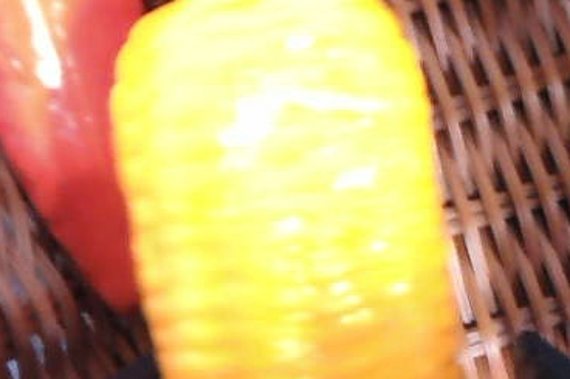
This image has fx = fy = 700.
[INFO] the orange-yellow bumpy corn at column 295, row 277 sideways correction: Left 9 millimetres
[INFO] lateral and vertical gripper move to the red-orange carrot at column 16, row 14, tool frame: Left 54 millimetres, up 57 millimetres
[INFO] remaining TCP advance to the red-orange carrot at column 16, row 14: 9 millimetres
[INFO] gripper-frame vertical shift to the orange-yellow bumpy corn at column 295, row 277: Up 27 millimetres
